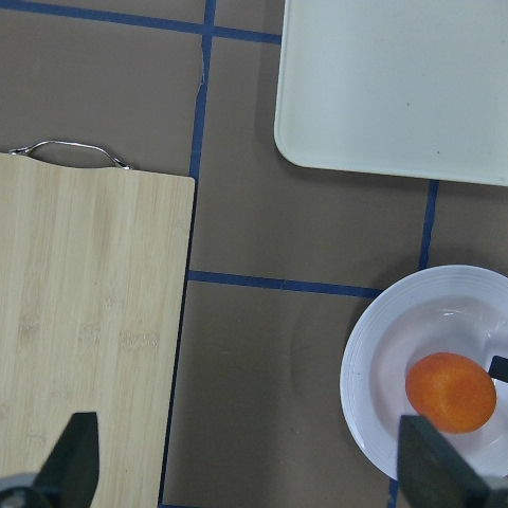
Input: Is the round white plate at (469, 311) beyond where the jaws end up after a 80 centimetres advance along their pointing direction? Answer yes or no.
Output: no
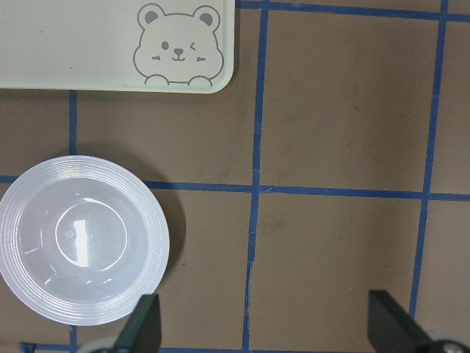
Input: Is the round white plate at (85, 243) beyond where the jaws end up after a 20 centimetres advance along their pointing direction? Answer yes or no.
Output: yes
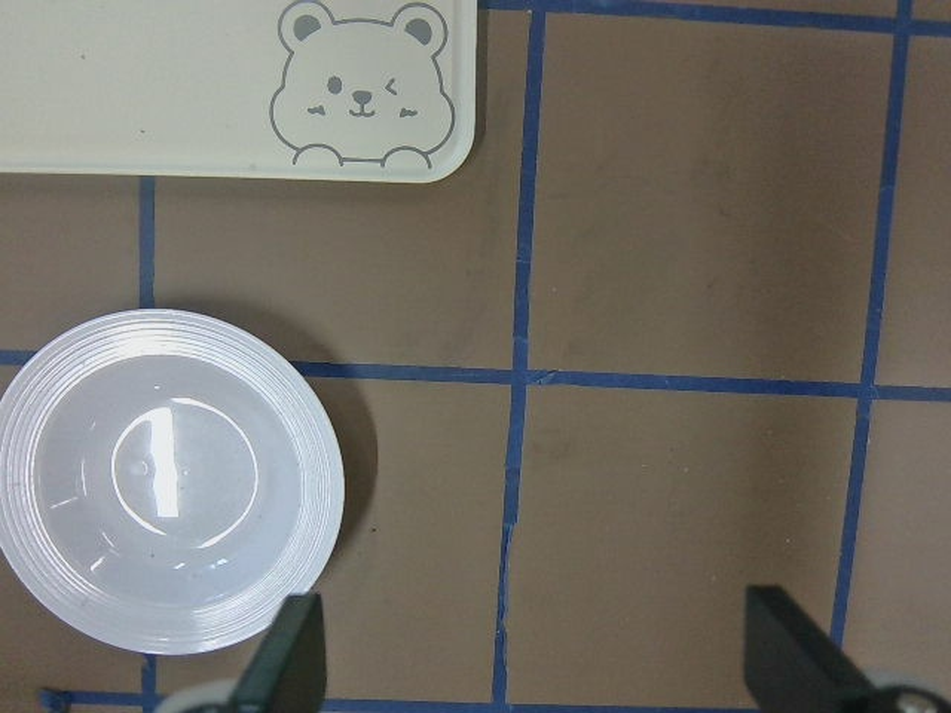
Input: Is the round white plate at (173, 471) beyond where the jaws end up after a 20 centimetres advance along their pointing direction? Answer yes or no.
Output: yes
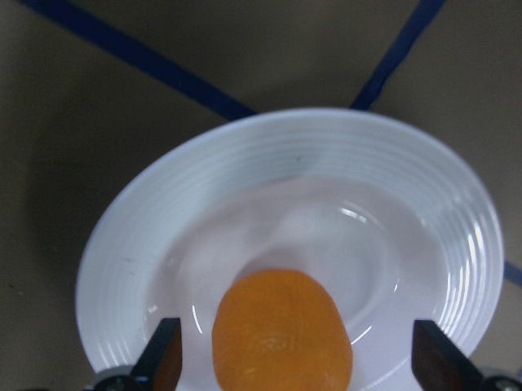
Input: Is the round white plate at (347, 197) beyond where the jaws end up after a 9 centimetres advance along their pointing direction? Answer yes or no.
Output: no
